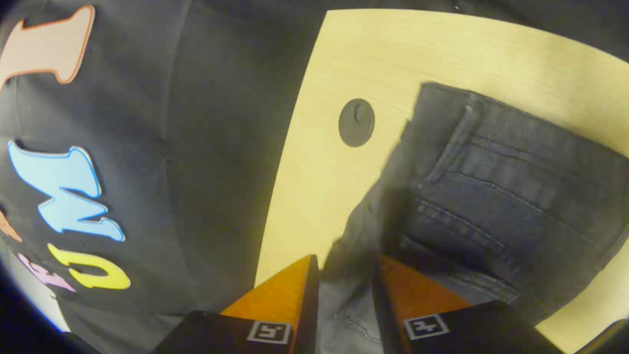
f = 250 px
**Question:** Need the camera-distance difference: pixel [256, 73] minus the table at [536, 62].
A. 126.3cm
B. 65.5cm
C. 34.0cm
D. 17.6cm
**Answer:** C

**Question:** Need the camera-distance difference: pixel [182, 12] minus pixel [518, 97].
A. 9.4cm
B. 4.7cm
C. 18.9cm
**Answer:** C

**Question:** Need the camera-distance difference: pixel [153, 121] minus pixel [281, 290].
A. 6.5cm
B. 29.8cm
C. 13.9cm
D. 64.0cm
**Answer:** B

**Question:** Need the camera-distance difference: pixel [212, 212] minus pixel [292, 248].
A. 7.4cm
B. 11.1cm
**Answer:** B

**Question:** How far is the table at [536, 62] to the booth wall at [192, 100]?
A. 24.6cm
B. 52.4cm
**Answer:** B

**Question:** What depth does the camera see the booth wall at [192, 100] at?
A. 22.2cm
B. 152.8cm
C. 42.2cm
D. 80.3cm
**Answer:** C

